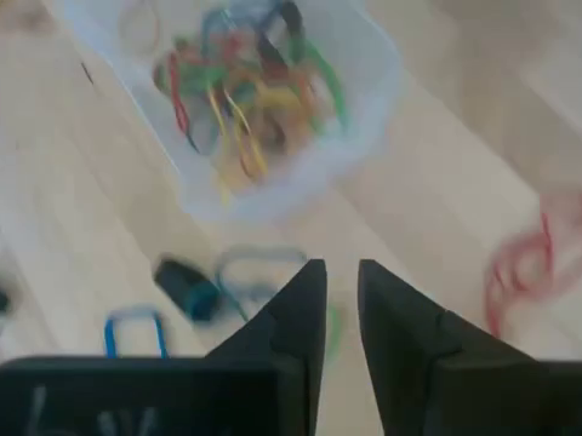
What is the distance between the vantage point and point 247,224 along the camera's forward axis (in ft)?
0.926

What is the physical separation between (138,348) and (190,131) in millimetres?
165

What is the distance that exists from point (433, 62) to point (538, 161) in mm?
98

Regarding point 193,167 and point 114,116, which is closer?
point 193,167

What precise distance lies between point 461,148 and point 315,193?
0.101 meters

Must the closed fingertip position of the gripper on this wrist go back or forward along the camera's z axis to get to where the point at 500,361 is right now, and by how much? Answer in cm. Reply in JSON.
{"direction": "back", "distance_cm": 5.4}

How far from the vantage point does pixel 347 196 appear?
268 millimetres

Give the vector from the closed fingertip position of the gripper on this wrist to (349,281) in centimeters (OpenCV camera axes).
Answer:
(2.4, 2.3, 14.8)

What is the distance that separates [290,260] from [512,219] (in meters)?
0.144

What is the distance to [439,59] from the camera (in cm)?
27.2

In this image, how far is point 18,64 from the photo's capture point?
1.211 feet

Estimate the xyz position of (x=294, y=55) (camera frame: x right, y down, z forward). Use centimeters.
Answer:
(0.2, -11.3, 27.3)

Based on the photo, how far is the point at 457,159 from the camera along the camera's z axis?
255mm

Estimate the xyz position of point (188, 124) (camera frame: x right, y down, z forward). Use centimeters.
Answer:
(-7.9, -7.3, 30.8)

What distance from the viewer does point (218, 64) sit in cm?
29.6

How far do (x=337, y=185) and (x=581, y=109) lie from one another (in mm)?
163

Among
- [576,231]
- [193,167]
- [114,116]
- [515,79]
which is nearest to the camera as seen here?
[576,231]

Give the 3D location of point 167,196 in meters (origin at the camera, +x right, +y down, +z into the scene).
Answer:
(-0.093, -0.016, 0.303)

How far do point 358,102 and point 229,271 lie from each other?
151 mm

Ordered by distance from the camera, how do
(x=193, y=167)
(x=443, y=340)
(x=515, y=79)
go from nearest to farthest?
(x=443, y=340)
(x=515, y=79)
(x=193, y=167)

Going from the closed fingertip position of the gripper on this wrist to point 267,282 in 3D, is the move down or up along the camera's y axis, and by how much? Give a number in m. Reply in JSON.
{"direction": "down", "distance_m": 0.026}

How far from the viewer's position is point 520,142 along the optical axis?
0.811 feet

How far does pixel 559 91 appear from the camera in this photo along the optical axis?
0.811 feet

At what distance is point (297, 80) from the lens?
265 millimetres

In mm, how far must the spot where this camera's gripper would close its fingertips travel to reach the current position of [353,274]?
152

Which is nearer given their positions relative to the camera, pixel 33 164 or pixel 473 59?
pixel 473 59

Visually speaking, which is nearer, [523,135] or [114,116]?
[523,135]
